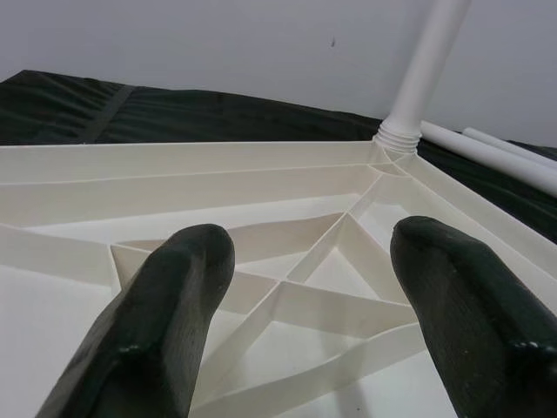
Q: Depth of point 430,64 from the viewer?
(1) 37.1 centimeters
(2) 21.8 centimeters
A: 1
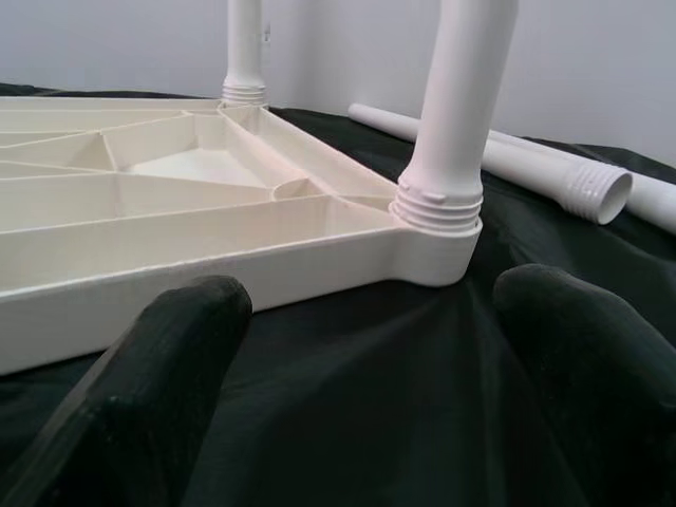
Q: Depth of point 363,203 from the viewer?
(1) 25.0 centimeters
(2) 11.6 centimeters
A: 1
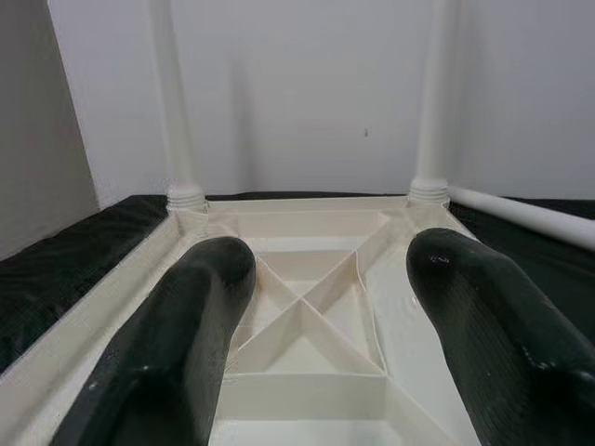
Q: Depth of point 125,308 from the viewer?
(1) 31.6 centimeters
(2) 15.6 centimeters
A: 1
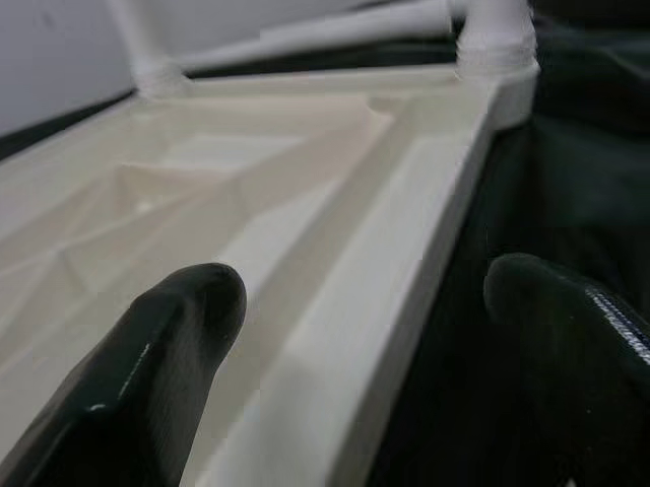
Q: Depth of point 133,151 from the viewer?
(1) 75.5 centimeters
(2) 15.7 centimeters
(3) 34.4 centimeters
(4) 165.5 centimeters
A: 3
